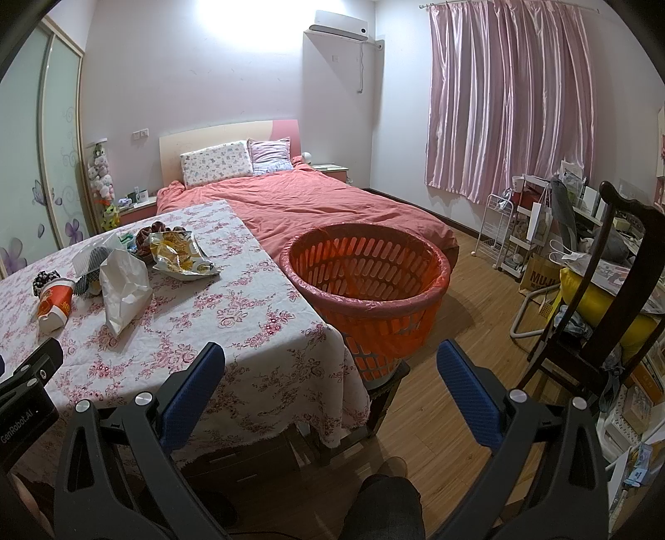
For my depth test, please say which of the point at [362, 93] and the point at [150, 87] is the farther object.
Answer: point at [362, 93]
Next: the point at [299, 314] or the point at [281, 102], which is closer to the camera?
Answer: point at [299, 314]
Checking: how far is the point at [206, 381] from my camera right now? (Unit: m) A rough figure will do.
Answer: 0.1
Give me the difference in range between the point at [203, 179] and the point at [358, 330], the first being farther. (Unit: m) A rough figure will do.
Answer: 1.6
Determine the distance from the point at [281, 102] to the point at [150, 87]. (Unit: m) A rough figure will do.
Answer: 1.4
